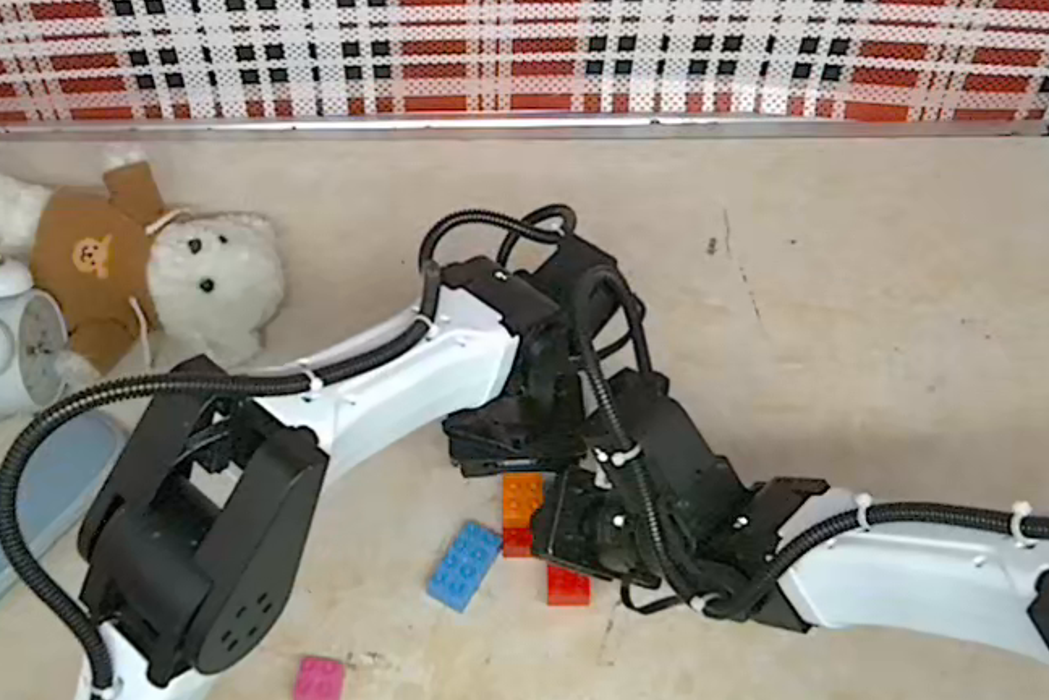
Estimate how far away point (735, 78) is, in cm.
126.8
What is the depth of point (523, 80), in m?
1.27
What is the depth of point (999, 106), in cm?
125.1
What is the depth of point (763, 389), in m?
1.03
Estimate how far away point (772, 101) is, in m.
1.27
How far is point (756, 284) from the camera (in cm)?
111.3
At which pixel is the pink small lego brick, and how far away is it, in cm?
(318, 679), 86.2 cm
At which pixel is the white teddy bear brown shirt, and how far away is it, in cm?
(135, 281), 102.7 cm
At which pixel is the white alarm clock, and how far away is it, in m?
(5, 352), 0.927 m
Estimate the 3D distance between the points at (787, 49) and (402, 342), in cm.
74.4
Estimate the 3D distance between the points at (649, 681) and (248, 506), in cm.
46.0
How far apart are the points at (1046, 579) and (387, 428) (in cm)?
31.2
